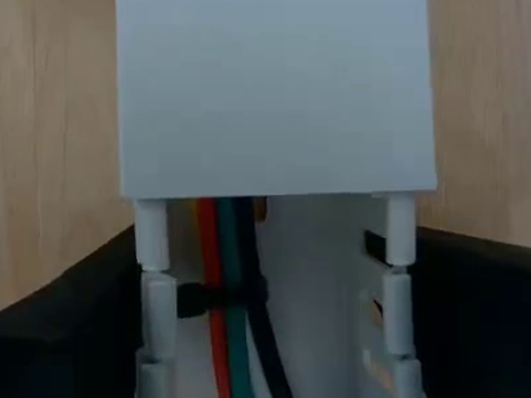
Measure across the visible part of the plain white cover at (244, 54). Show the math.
True size ~ 4.8 cm
Edges: (119, 58), (427, 49)
Size in the image = sqrt((427 - 119)**2 + (58 - 49)**2) = 308 px
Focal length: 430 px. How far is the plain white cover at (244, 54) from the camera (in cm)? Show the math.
Distance = focal length * true size / size in the image = 430 * 4.8 / 308 = 6.7 cm
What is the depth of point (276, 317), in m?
0.11
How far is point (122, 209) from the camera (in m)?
0.12
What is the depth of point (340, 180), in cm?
6.8
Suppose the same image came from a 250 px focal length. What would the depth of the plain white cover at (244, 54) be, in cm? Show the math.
Distance = focal length * true size / size in the image = 250 * 4.8 / 308 = 3.9 cm
